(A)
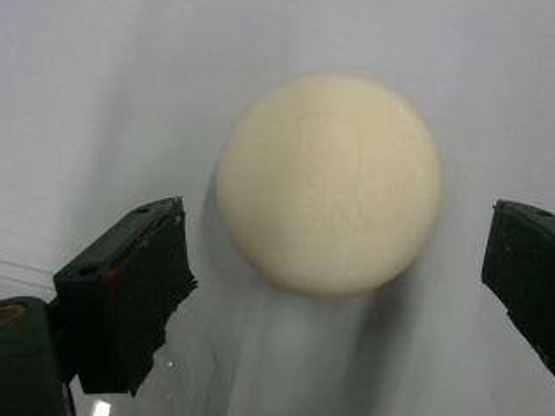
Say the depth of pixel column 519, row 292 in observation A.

About 7.9 cm.

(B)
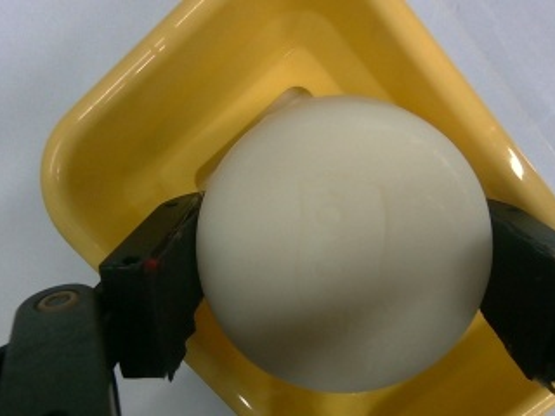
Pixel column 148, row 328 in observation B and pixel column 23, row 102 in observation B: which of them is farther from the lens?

Looks like pixel column 23, row 102 in observation B.

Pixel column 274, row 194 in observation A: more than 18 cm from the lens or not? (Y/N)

N

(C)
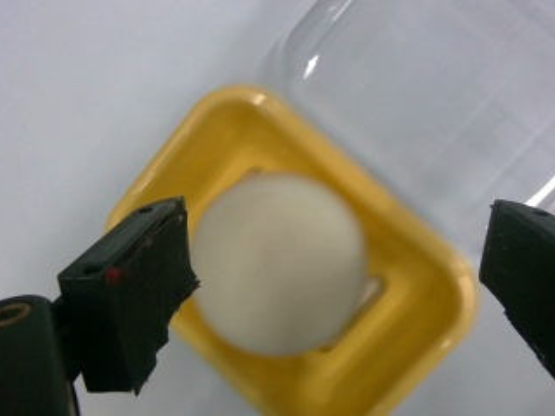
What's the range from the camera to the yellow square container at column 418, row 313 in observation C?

Looks like 15.3 cm.

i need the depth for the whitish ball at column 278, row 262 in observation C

I'd say 13.2 cm.

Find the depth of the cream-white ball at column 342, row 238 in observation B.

I'd say 6.9 cm.

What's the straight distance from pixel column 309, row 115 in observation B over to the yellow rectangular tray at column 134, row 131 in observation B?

Around 5.0 cm.

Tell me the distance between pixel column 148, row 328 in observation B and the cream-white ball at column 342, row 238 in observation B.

It comes to 3.8 cm.

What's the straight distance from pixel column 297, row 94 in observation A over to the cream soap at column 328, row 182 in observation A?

Close to 2.7 cm.

